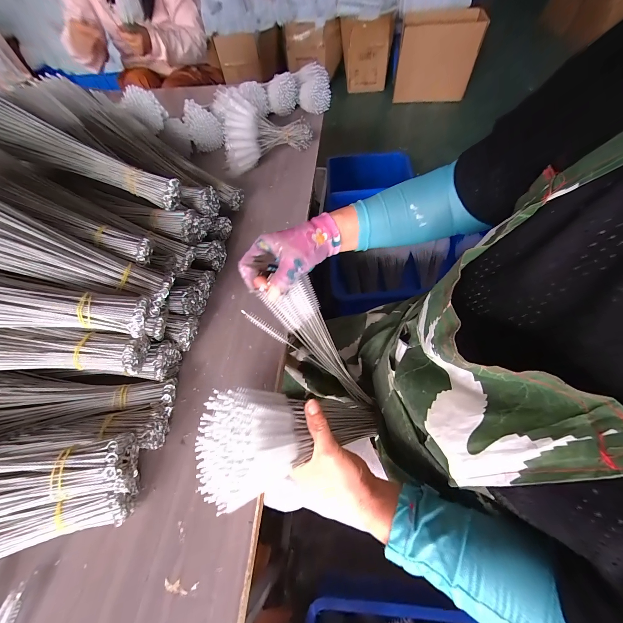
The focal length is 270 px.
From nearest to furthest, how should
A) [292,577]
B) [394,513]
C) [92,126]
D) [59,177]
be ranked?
[394,513] → [59,177] → [92,126] → [292,577]

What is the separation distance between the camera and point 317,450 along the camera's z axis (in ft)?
0.940

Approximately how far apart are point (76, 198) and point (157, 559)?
1.478 ft

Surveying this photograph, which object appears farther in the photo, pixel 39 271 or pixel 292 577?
pixel 292 577

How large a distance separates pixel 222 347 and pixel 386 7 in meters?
2.320

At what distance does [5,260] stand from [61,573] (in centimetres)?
31.5

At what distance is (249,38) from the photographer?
6.224ft

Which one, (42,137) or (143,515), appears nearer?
(143,515)

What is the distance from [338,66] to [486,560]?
9.203 feet

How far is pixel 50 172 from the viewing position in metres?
0.391

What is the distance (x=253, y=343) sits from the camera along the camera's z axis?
0.401 m

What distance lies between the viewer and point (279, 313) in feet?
1.142

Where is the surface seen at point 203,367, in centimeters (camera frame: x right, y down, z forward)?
(-15.3, 7.9, 38.6)

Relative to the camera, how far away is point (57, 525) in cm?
26.5

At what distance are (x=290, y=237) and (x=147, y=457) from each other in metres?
0.316

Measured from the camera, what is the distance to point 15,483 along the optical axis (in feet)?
0.810

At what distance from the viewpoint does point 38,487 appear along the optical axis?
9.78 inches

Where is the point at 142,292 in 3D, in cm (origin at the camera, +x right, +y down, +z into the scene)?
(-20.3, -2.3, 32.8)

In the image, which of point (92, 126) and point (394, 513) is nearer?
point (394, 513)

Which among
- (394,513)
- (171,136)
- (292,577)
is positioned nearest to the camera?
(394,513)

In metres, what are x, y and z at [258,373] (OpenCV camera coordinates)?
(-0.073, 0.085, 0.375)

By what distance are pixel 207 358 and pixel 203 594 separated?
0.811 ft

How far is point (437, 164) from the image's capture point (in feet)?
7.194
